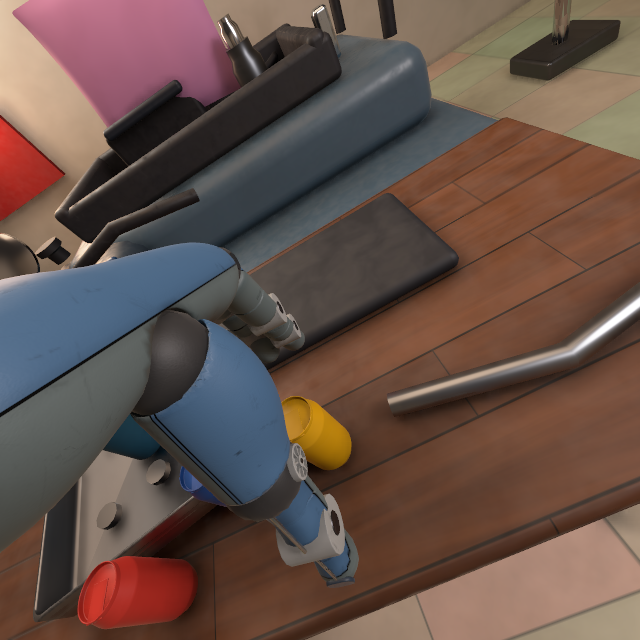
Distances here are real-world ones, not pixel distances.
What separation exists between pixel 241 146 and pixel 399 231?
119.5 cm

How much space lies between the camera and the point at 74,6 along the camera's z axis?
4.085 feet

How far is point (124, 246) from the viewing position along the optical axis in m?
1.37

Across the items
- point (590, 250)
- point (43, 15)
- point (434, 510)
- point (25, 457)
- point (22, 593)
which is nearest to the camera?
point (25, 457)

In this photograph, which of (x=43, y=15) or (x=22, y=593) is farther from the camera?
(x=43, y=15)

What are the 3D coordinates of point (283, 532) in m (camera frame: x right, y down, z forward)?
(-0.017, 0.101, 0.152)

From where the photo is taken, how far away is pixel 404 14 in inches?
99.77

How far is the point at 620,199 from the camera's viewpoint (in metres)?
0.34

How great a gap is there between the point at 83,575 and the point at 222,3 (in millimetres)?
3156

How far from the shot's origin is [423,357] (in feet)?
1.10

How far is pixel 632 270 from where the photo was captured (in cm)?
29.4

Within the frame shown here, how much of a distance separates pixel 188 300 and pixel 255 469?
72 millimetres

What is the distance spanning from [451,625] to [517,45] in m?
3.36

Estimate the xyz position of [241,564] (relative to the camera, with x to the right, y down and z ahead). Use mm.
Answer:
(-72, 225, 293)

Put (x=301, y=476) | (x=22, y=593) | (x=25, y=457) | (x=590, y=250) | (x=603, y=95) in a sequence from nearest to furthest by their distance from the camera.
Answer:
(x=25, y=457) < (x=301, y=476) < (x=590, y=250) < (x=22, y=593) < (x=603, y=95)

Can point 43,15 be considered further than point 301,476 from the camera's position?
Yes

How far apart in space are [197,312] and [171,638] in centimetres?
33.3

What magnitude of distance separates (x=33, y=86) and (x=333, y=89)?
2.42 m

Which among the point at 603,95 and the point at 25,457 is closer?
the point at 25,457

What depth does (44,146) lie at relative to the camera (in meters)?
2.49

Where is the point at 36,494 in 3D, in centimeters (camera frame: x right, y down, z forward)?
(-6.1, 3.8, 6.9)

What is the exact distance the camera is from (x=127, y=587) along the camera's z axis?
9.52 inches

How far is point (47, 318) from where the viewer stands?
7.5cm
